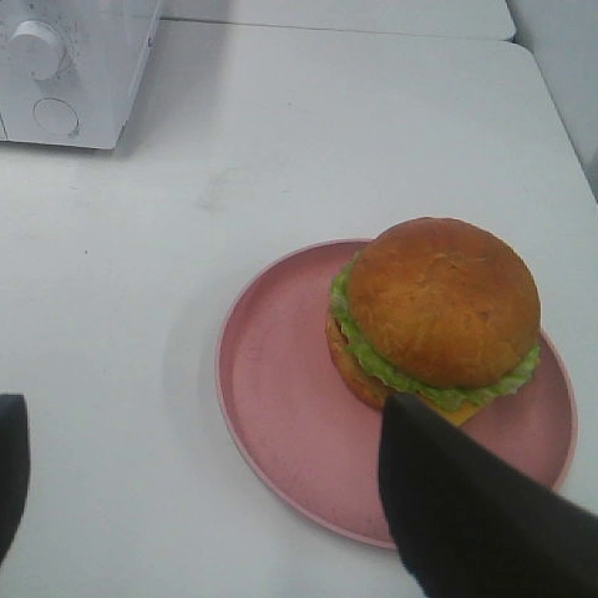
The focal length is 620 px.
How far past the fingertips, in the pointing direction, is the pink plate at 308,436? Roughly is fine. ~20 centimeters
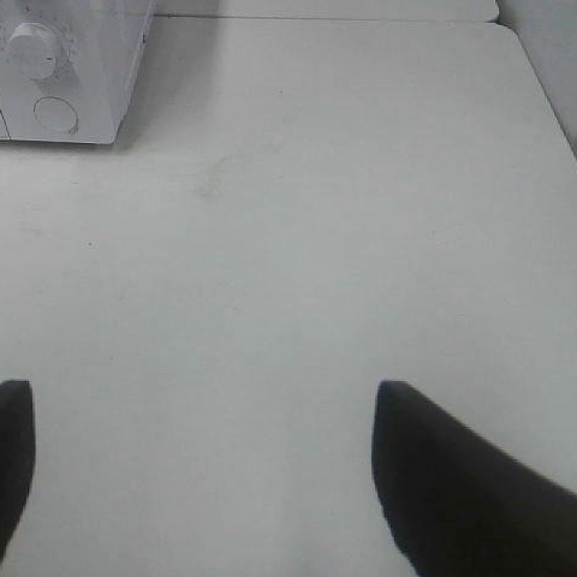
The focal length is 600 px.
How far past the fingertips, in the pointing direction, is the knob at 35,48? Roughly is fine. ~36 centimeters
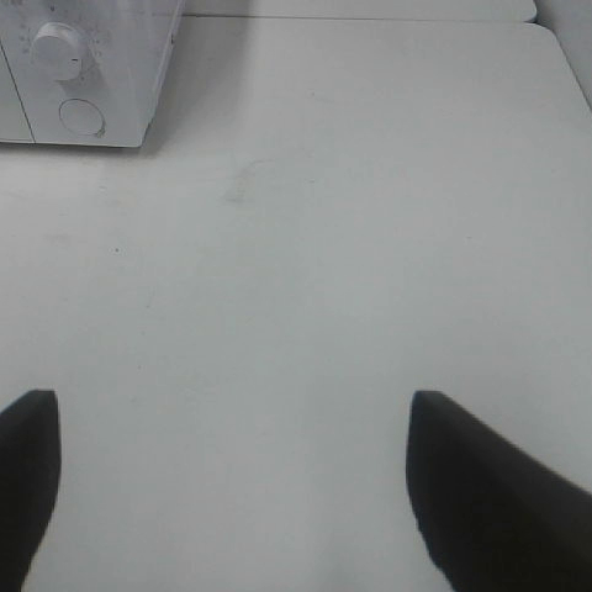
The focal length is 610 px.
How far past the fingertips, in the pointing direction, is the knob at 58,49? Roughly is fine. ~36 centimeters
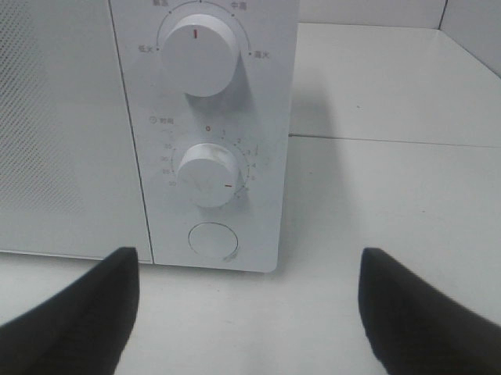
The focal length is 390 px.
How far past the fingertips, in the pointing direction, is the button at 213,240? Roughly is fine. ~14 centimeters
